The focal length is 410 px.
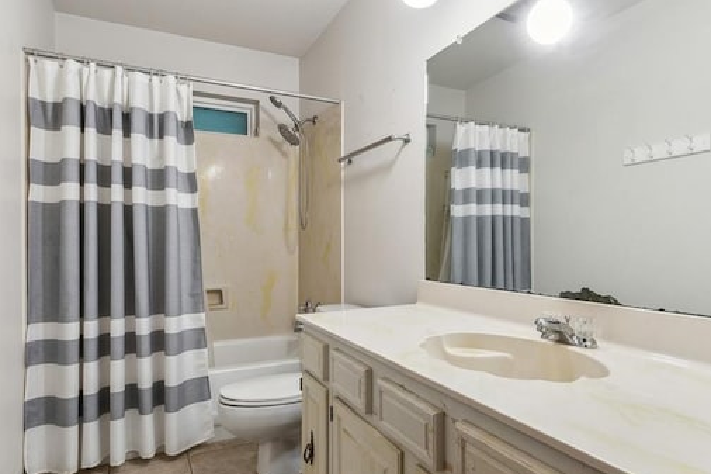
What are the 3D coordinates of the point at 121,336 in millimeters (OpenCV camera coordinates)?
(-1114, 480, 2008)

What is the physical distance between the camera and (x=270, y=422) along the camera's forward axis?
5.77 feet

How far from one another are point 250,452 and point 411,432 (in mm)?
1603

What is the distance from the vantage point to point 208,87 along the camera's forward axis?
2.99 metres

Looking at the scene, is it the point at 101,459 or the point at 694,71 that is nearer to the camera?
the point at 694,71

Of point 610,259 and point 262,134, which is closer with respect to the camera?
point 610,259

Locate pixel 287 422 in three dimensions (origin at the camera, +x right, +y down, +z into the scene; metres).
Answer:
(-0.29, 0.81, 1.78)

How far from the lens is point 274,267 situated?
3158 mm

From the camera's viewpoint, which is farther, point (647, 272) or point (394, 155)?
point (394, 155)

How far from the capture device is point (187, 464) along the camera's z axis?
2.00m

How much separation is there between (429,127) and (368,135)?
56 cm

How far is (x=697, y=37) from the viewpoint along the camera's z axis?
90 centimetres

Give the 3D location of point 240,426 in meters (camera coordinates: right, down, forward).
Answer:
(-0.49, 0.81, 1.76)

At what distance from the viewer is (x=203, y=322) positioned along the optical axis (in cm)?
219

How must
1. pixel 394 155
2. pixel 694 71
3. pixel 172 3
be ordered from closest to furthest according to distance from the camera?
pixel 694 71 < pixel 394 155 < pixel 172 3

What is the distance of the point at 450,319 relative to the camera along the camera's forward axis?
1.37 m

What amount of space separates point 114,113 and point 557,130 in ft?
6.49

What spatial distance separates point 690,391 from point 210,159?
2.92m

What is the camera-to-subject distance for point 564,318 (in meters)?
1.05

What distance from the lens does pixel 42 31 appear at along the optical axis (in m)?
2.33

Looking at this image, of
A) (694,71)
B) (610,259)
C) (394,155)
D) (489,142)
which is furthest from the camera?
(394,155)

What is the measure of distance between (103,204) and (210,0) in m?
1.33

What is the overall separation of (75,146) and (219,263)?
122 centimetres
